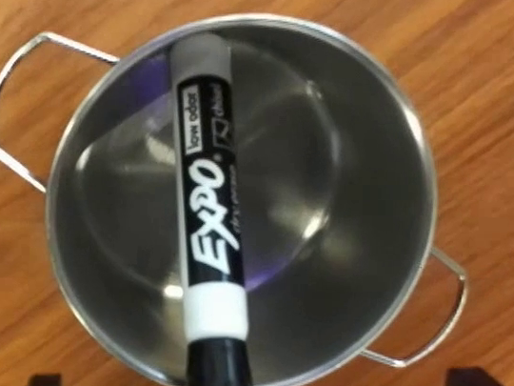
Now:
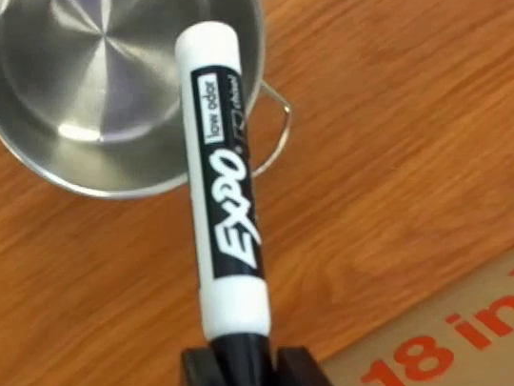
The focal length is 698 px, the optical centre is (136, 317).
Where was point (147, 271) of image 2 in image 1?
out of view
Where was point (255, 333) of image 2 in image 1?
moved
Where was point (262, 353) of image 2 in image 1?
on the gripper
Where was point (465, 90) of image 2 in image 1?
out of view
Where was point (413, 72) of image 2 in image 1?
out of view
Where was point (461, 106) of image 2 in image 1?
out of view
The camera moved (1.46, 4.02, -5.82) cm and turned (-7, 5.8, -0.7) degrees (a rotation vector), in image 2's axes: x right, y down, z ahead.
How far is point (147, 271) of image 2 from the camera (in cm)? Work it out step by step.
Match in image 1: out of view, so can't triangulate
Depth ≈ 34.5 cm
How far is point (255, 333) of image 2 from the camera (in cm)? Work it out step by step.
Match in image 1: it moved, so can't triangulate
Depth ≈ 16.5 cm
